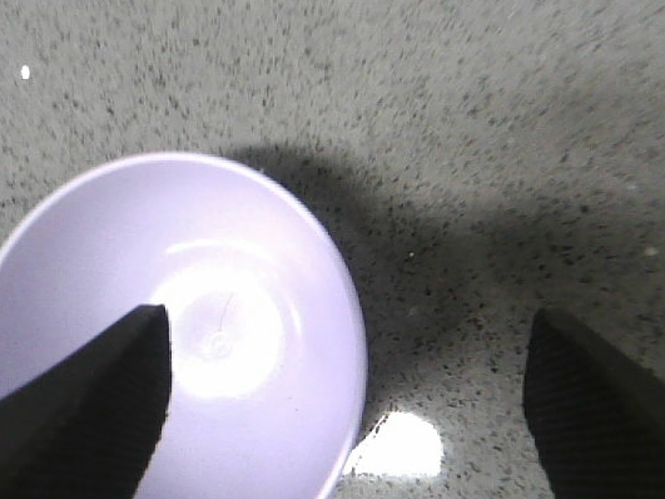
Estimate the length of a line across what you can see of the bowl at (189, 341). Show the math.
Actual size ≈ 13.0 cm
Edges: (13, 232), (352, 443)
Size in the image = sqrt((352 - 13)^2 + (443 - 232)^2) = 399 px
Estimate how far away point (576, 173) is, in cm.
23.6
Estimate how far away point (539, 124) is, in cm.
24.2
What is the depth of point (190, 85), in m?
0.267
